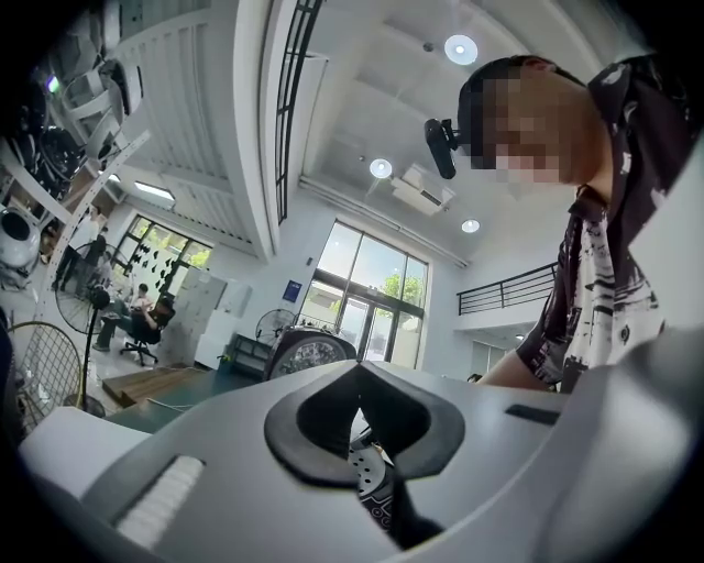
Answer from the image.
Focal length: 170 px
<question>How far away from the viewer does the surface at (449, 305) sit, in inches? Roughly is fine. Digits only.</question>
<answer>204</answer>
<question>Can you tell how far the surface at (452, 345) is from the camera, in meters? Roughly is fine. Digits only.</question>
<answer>4.76</answer>
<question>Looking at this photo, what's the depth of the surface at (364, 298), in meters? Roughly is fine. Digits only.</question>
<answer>4.54</answer>
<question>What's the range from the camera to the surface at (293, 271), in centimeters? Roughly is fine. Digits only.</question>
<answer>382</answer>
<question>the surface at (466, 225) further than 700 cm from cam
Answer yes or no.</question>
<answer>no</answer>
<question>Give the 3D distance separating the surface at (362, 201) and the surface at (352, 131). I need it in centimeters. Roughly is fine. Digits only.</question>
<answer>196</answer>
